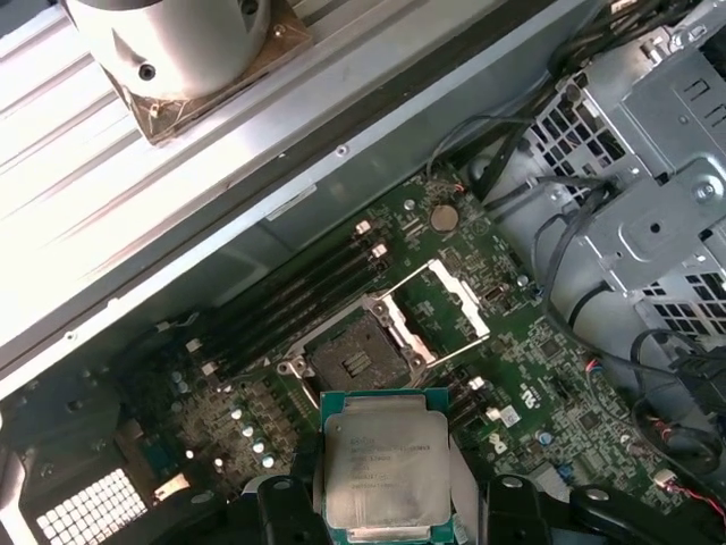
Prompt: what is distance of the cpu cover near (x=464, y=293) to the camera
Measure in cm. Reply in plain English.
Response: That's 32.2 centimetres.

Prompt: Tell me how far it is between point (x=532, y=359) and the cpu cover near (x=464, y=293). Measure in cm. Reply in plain English.
Response: Close to 7.1 centimetres.

Prompt: farther from camera: point (x=81, y=391) than point (x=507, y=359)? (yes/no)
Response: No.

